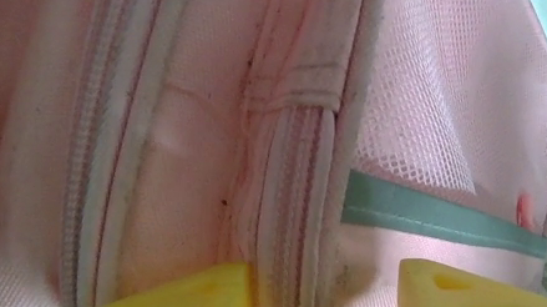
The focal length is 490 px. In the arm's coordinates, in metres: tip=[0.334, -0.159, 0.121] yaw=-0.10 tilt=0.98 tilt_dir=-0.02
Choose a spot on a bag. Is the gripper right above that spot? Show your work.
Bag: pixel (266, 34)
Going straight down, the gripper lands at: (327, 281)
Gap right in the image ≈ 0.010 m (measured in the arm's xy plane; from this camera angle, the point appears left of the landing spot)
Gap up in the image ≈ 0.043 m
Image right, in the arm's axes = (cos(yaw), sin(yaw)) = (cos(-0.10), sin(-0.10)) = (0.995, -0.100)
Image up, in the arm's axes = (-sin(yaw), cos(yaw)) = (0.100, 0.995)
Move = gap right × image right + gap up × image up = 0.010 × (0.995, -0.100) + 0.043 × (0.100, 0.995) = (0.014, 0.042) m
Target = tip + move = (0.334, -0.159) + (0.014, 0.042) = (0.348, -0.117) m
Distance to move = √(0.014² + 0.042²) = 0.044 m
Lined up (within 0.02 m)? 0.044 ≥ 0.02, so no
